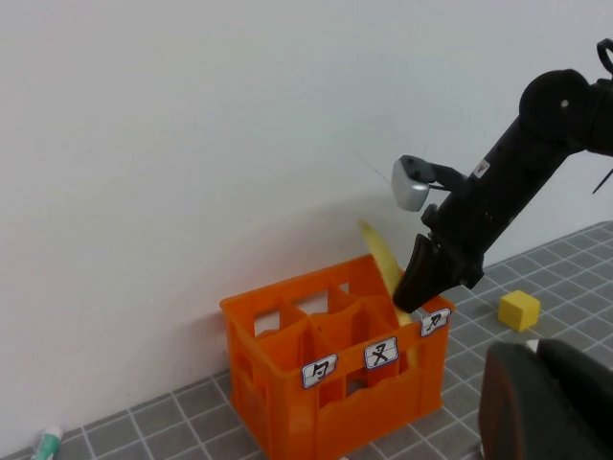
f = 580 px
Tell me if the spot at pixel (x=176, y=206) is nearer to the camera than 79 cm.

Yes.

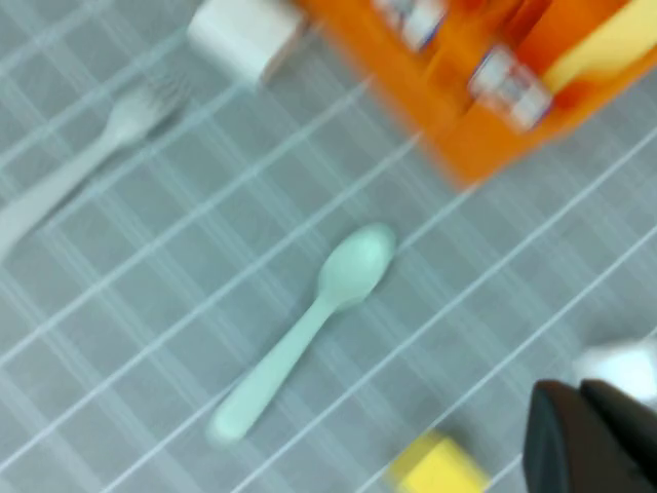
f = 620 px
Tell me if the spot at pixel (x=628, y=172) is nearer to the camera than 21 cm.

No.

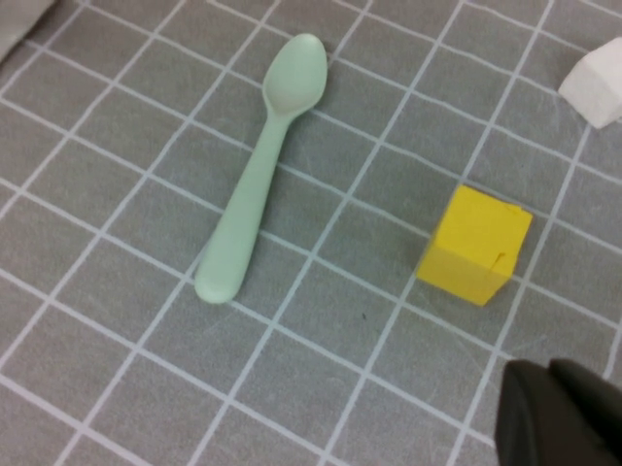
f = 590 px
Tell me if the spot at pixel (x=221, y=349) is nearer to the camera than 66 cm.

Yes.

